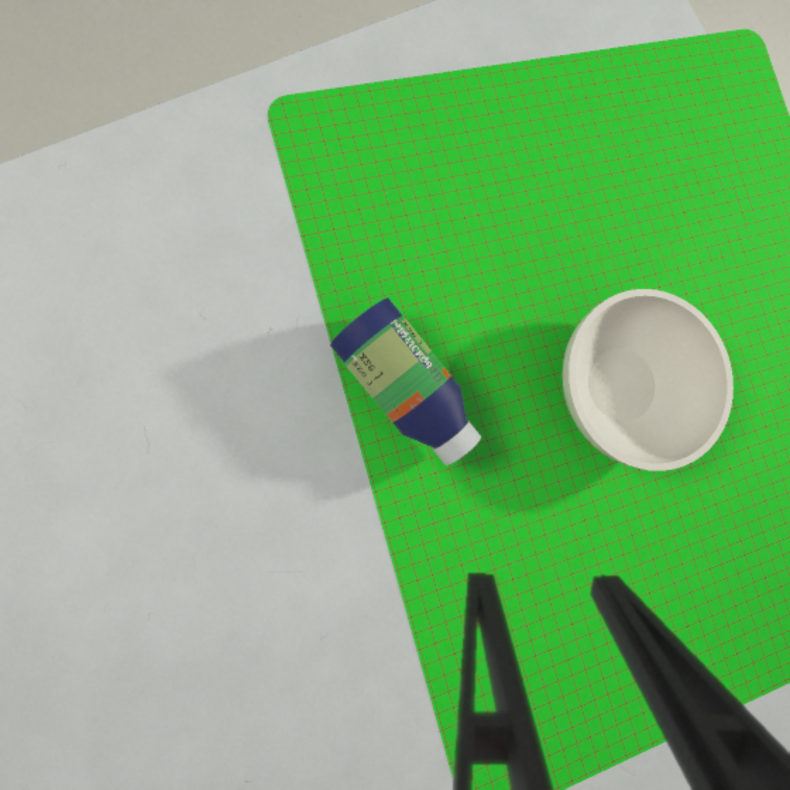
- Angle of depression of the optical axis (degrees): 78°
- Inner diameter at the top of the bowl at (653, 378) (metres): 0.116 m
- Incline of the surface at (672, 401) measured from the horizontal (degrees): 31°
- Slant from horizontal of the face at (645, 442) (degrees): 37°
